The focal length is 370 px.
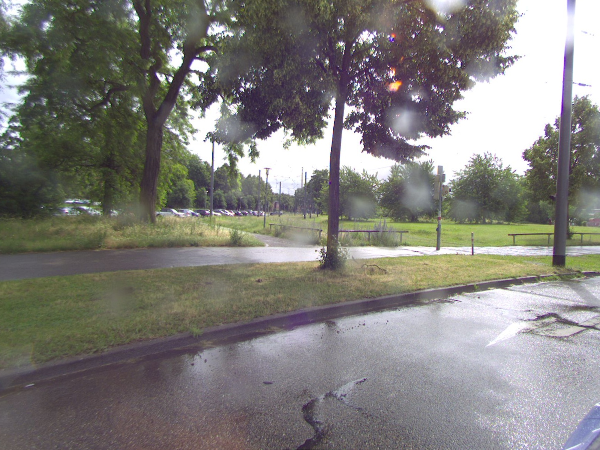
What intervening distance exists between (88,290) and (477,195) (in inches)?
1952

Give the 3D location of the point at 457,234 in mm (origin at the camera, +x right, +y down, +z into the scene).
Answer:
(11664, 708, 27301)

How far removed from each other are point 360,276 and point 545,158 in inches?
912

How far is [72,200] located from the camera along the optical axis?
2258 cm

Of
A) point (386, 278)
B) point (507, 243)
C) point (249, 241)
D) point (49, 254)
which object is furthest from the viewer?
point (507, 243)

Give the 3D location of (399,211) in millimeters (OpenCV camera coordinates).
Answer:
(14991, -1971, 55885)

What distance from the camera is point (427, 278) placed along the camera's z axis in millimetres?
8320

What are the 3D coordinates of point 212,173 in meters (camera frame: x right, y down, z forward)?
(-10.26, -5.86, 43.98)

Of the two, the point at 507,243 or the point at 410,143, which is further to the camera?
the point at 507,243

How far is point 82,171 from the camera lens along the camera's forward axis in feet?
71.2

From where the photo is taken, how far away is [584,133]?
23040 millimetres

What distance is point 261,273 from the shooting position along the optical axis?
8.68m

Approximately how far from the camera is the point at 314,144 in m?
12.8

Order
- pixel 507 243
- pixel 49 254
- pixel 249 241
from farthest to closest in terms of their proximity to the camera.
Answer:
pixel 507 243
pixel 249 241
pixel 49 254

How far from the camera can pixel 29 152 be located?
69.5ft

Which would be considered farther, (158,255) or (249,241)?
(249,241)

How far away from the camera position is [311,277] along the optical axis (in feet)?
26.0

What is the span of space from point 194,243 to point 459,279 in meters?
9.12

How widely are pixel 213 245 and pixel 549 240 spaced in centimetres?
2137

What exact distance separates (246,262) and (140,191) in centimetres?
833

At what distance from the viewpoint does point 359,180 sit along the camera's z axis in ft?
188

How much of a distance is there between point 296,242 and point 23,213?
46.0 ft
